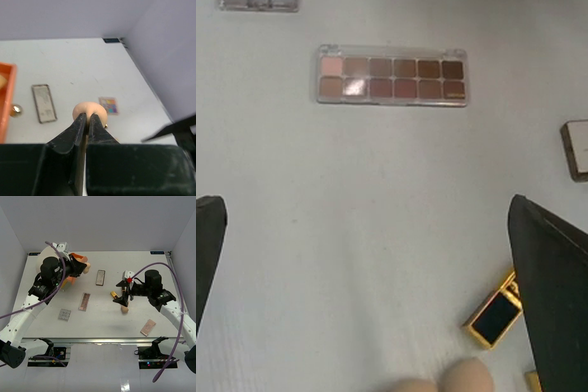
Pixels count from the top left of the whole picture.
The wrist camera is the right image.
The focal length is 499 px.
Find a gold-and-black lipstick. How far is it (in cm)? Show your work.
Location: (494, 312)
Endpoints: (487, 298), (514, 321)
Size in pixels = sqrt((514 - 487)^2 + (321 - 298)^2) = 35 px
True size ≈ 2.4 cm
Depth = focal length * true size / size in pixels = 499 * 2.4 / 35 = 34.2 cm
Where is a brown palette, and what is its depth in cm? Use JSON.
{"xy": [389, 75], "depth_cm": 42.9}
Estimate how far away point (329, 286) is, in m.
0.364
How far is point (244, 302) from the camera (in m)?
0.355
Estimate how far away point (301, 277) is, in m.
0.365
